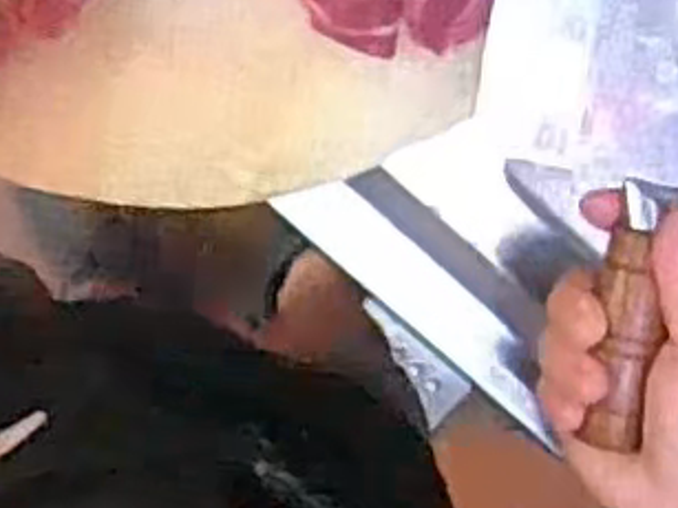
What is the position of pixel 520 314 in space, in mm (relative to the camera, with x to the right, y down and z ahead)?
(79, 26, 600)

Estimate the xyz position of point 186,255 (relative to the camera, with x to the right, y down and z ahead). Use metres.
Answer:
(-0.132, 0.001, 1.175)

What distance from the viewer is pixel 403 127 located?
1.762 feet

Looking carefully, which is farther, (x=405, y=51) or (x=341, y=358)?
(x=341, y=358)

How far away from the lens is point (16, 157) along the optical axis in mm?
512

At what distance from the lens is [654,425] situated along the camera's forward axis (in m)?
0.531

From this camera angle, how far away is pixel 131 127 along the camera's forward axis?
52.3cm

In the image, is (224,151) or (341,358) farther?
(341,358)

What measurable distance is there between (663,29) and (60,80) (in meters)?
0.236

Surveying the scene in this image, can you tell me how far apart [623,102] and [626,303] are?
7.9cm

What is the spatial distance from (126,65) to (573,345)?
206mm

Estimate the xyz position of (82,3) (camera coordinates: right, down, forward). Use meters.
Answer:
(-0.096, -0.094, 0.499)

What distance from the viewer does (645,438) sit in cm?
53.5

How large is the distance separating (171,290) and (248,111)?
67.5cm

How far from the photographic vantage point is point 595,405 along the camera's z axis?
0.547 metres

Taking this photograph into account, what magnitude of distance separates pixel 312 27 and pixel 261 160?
0.056 m

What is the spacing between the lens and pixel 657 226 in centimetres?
53.0

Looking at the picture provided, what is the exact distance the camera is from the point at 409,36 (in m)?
0.524

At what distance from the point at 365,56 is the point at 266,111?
44mm

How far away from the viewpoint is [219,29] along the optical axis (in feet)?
1.714
